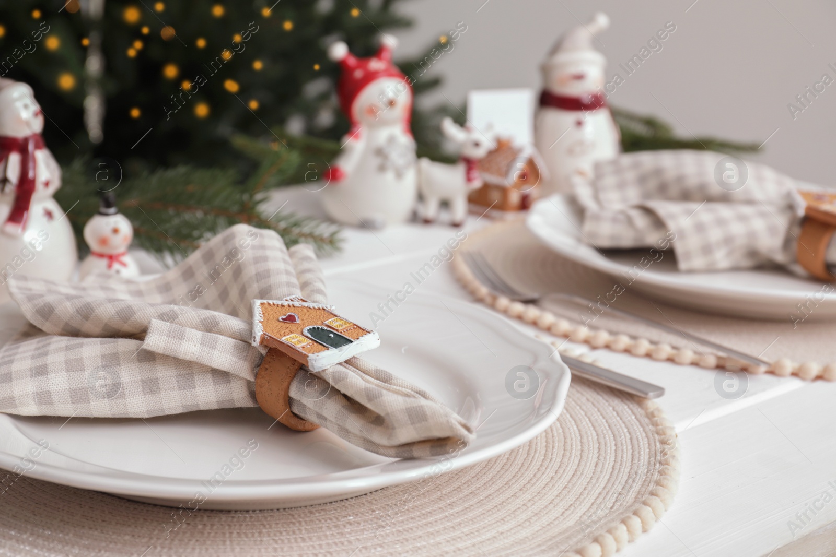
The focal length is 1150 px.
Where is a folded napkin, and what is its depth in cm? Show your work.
Location: (691, 210)
Edge pixels: (575, 193), (828, 258)
Size in pixels = sqrt((828 - 575)**2 + (258 - 193)**2) = 261 px
Physical size ~ 14.4 cm
Distance from the camera = focal length * physical size / size in pixels = 1150 * 14.4 / 261 = 63.4 cm
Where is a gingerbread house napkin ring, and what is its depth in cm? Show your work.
Location: (299, 347)
Edge pixels: (257, 401), (333, 307)
Size in pixels = sqrt((333 - 257)**2 + (401 - 307)**2) = 121 px
Physical size ~ 4.7 cm
Distance from the camera = focal length * physical size / size in pixels = 1150 * 4.7 / 121 = 44.7 cm
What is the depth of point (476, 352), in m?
0.504
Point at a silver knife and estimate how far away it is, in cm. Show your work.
Location: (613, 378)
Edge pixels: (560, 358), (663, 394)
Size in pixels = sqrt((663 - 560)**2 + (394 - 358)**2) = 109 px
Physical size ~ 4.8 cm
Distance from the camera = focal length * physical size / size in pixels = 1150 * 4.8 / 109 = 50.6 cm
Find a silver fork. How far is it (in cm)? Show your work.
Location: (531, 296)
Edge pixels: (466, 261), (769, 364)
Size in pixels = sqrt((769 - 466)**2 + (364 - 261)**2) = 320 px
Physical size ~ 17.6 cm
Distance from the camera = focal length * physical size / size in pixels = 1150 * 17.6 / 320 = 63.2 cm
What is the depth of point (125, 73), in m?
0.859
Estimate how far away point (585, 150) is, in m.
0.814
